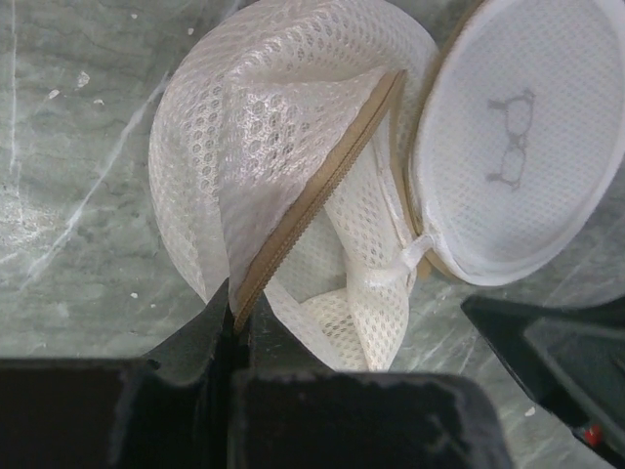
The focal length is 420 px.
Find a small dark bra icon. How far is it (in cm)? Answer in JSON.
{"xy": [517, 106], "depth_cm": 22.2}
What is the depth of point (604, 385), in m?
0.180
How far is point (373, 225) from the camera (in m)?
0.199
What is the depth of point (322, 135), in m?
0.122
